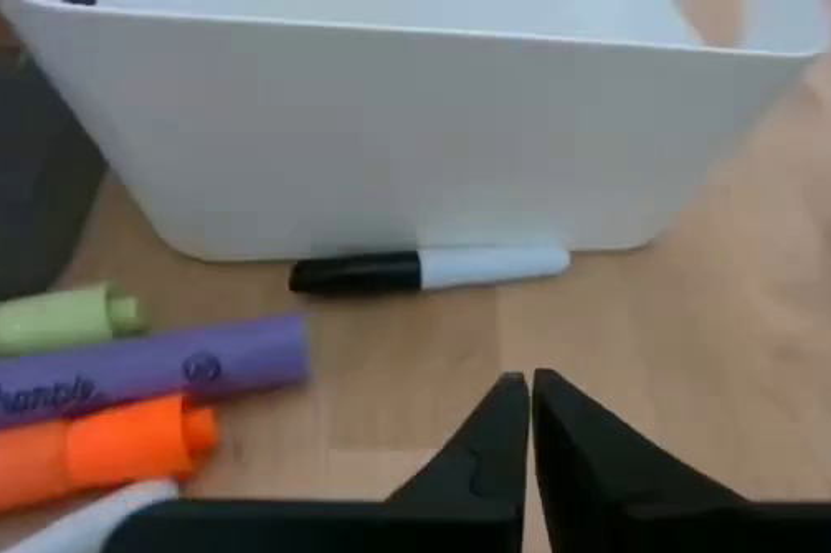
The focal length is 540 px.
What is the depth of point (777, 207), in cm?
22.9
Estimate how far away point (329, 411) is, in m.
0.15
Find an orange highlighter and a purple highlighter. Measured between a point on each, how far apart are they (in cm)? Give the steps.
Orange highlighter: at (18, 467), depth ~ 11.6 cm
Purple highlighter: at (213, 362), depth ~ 13.2 cm
Offset in the image plane ~ 4.1 cm
Depth offset = 13.2 - 11.6 = 1.6 cm
Distance = sqrt(offset in the image plane**2 + depth offset**2) = sqrt(4.1**2 + 1.6**2) = 4.4 cm
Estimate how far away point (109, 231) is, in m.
0.17
